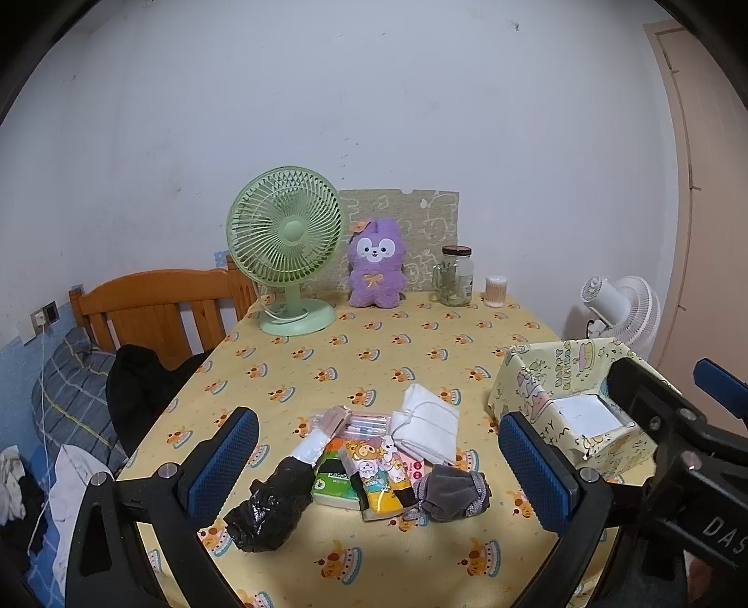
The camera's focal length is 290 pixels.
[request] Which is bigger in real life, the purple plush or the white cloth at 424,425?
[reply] The purple plush
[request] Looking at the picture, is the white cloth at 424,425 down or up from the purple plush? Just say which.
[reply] Down
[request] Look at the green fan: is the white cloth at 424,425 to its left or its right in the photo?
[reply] Right
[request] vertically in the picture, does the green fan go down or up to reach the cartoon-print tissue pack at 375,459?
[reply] Down
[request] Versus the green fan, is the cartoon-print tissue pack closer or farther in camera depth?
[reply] Closer
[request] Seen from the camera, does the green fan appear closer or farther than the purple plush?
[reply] Closer
